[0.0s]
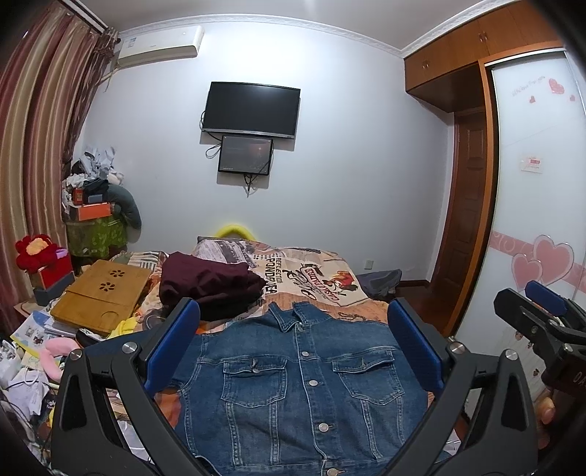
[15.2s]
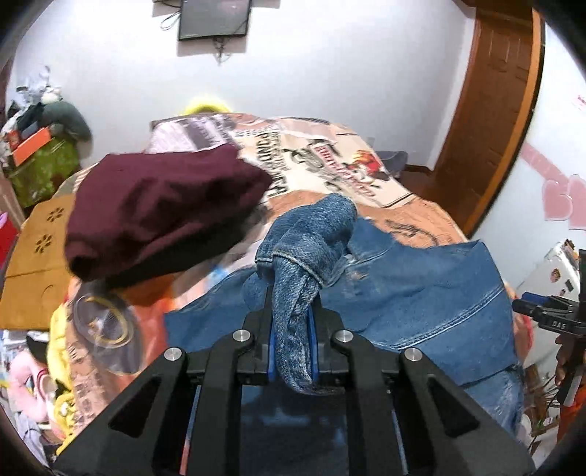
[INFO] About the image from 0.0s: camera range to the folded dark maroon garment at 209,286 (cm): 53.8
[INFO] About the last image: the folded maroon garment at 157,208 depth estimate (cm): 20.3
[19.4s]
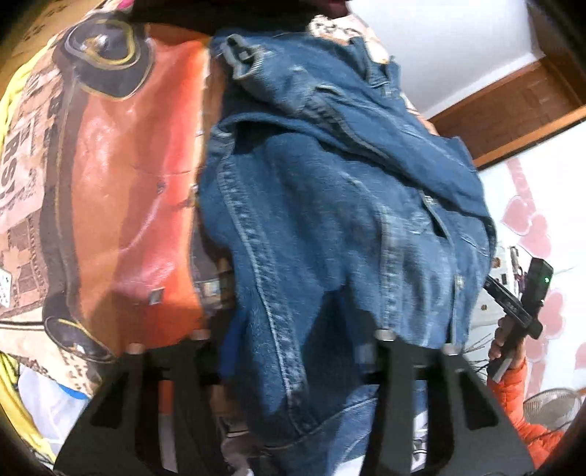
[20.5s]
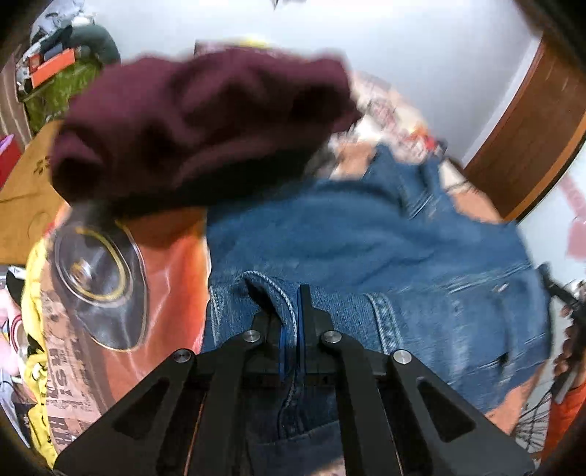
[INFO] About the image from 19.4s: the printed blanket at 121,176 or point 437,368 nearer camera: point 437,368
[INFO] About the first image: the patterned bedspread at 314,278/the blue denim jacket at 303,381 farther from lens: patterned bedspread
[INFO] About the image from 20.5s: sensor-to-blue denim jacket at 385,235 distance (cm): 21.4
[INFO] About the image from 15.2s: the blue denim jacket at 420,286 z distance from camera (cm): 27.8
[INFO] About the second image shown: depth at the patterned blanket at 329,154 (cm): 66.0
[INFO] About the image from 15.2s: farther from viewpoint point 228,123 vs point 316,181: point 228,123
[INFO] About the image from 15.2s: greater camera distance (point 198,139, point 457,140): point 457,140
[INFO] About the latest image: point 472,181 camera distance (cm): 164.8
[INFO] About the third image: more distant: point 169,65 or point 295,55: point 295,55
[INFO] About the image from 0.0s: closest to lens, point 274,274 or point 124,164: point 274,274
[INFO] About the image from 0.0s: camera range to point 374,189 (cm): 192.9
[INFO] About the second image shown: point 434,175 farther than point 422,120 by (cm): 31.5
